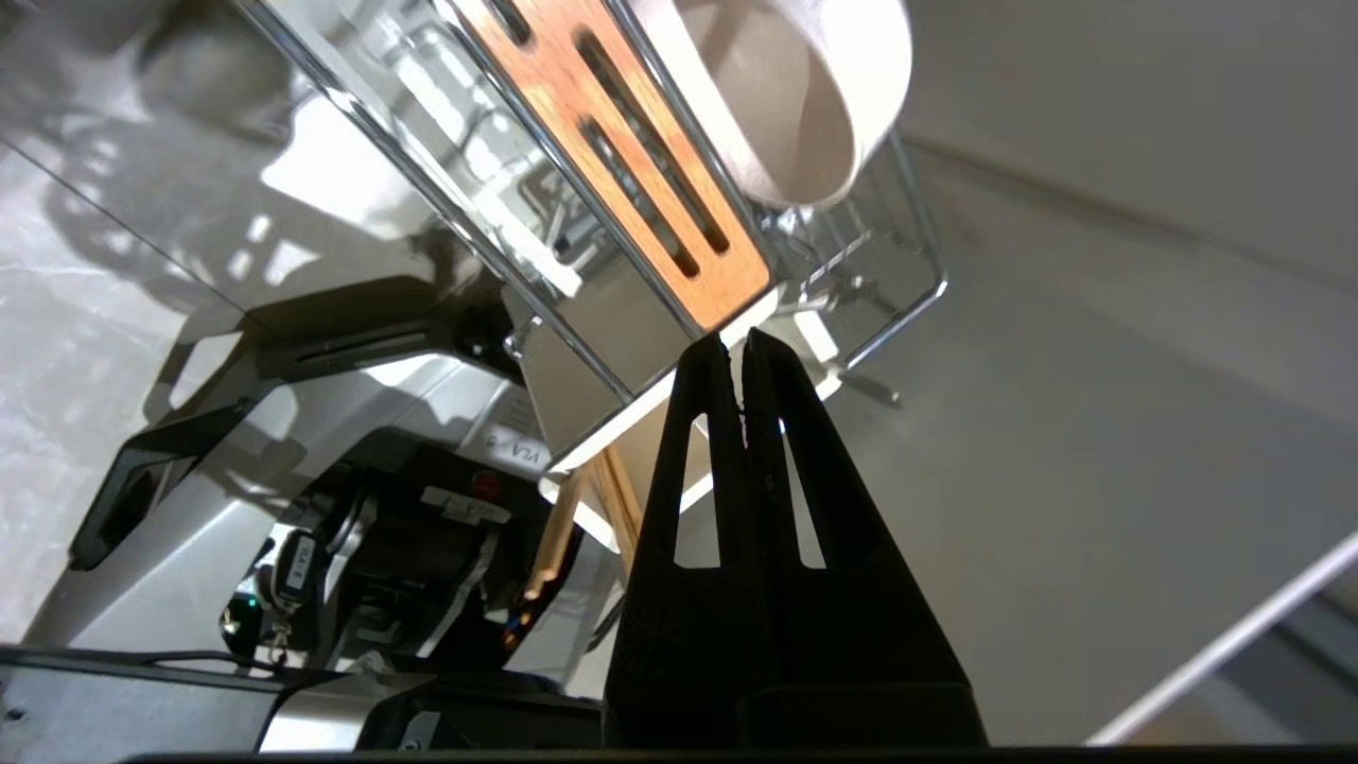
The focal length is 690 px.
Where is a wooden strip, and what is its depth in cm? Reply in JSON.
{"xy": [568, 99], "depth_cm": 25.9}
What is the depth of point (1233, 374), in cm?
31.5
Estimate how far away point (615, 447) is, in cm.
38.8
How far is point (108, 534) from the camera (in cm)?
64.9
